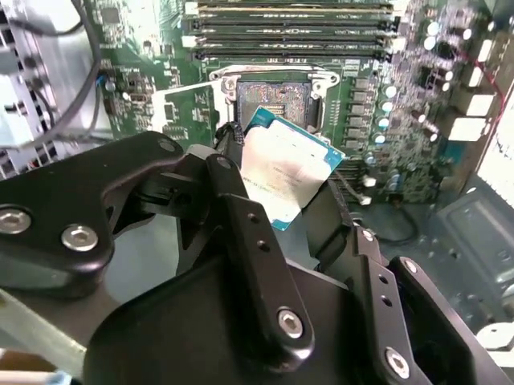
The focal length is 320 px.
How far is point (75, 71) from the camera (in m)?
0.270
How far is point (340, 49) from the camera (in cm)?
23.9
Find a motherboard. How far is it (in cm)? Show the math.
Location: (365, 74)
Edges: (104, 101), (492, 101)
Span in the image = 492 - 104 = 388 px
Real span ≈ 30.2 cm
Depth = focal length × real span / span in the image = 320 × 30.2 / 388 = 24.9 cm
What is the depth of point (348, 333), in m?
0.078
